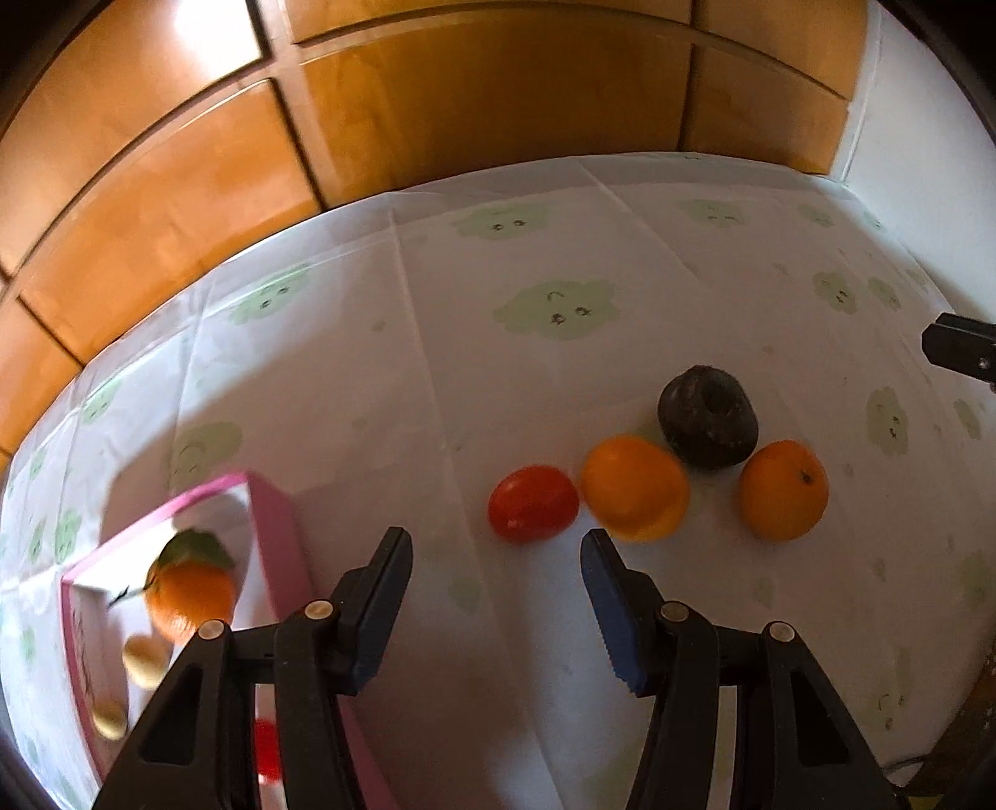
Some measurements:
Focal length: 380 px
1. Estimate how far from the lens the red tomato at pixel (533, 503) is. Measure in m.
0.12 m
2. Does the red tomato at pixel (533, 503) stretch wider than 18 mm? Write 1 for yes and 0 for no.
1
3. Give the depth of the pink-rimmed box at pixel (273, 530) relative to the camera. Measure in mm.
118 mm
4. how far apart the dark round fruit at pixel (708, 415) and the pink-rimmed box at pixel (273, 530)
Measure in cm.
17 cm
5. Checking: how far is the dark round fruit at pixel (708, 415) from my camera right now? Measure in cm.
13 cm
